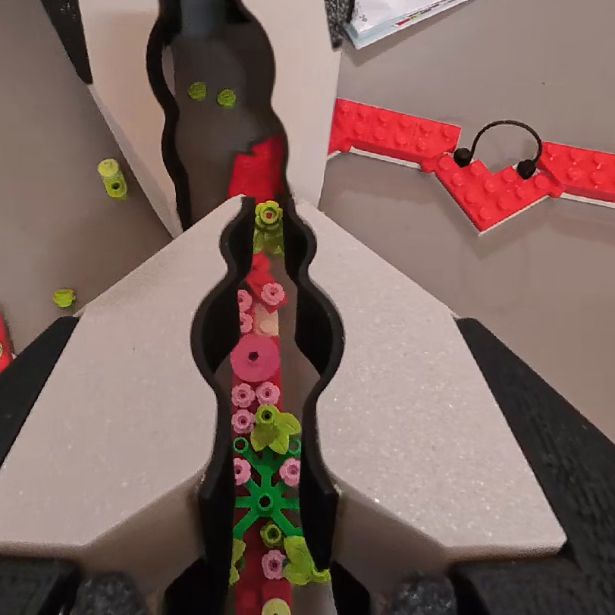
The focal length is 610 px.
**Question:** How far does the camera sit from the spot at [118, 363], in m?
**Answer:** 0.087 m

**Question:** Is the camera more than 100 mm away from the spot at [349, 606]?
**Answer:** yes

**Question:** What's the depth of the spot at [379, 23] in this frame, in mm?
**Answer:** 247 mm

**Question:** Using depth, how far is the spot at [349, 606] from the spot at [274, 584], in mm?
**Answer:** 24 mm

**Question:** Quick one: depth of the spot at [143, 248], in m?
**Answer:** 0.222 m

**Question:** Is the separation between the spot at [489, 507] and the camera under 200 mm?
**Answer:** yes

